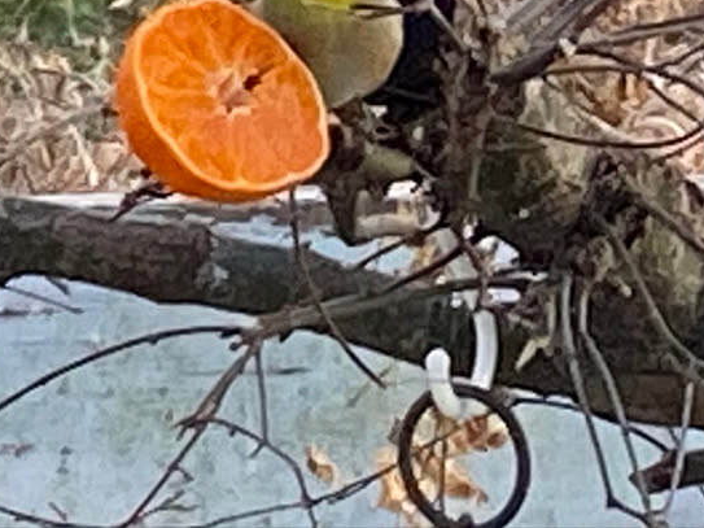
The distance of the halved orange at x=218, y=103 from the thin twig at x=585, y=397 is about 16.1 cm.
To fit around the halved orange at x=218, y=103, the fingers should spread 6.0 cm.
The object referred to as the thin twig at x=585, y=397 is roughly 7.0 cm long.
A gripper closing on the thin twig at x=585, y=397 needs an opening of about 0.3 cm.
